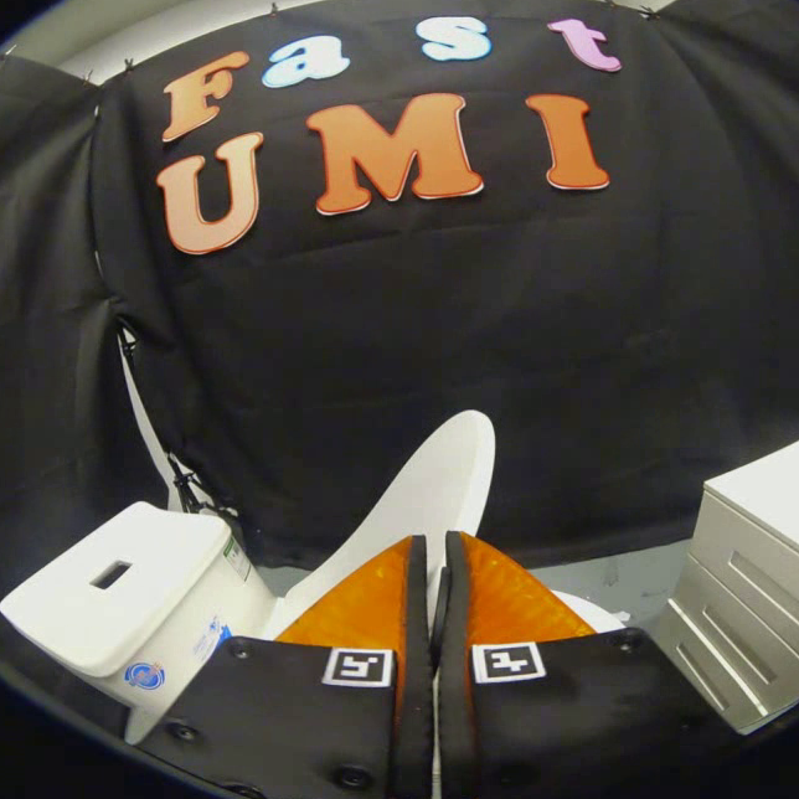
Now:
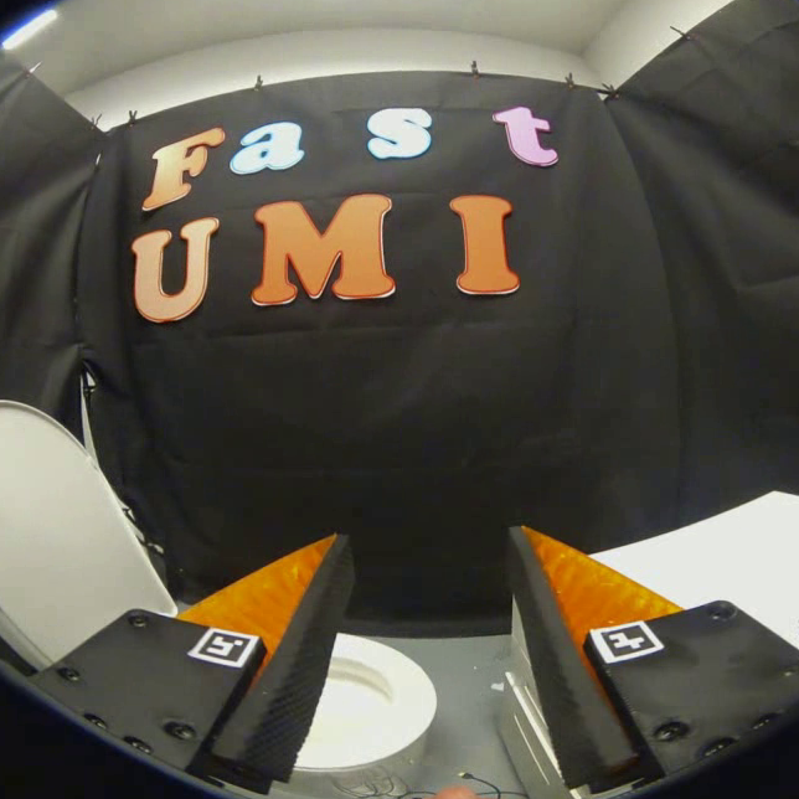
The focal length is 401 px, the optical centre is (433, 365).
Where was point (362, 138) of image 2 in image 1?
[414, 43]
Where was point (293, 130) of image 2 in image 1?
[330, 42]
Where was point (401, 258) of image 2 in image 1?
[484, 155]
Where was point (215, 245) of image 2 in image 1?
[261, 160]
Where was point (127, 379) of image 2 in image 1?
[170, 325]
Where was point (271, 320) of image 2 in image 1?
[341, 232]
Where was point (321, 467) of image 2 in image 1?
[417, 390]
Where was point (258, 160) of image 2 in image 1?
[296, 72]
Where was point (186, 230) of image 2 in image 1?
[223, 150]
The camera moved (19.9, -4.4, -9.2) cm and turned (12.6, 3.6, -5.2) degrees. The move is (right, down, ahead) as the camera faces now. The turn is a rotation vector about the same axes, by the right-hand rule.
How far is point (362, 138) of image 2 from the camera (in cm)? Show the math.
In image 1: (414, 43)
Lens distortion: too large to triangulate
Depth: about 105.0 cm
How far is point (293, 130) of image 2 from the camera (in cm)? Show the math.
In image 1: (330, 42)
Lens distortion: too large to triangulate
Depth: about 103.9 cm
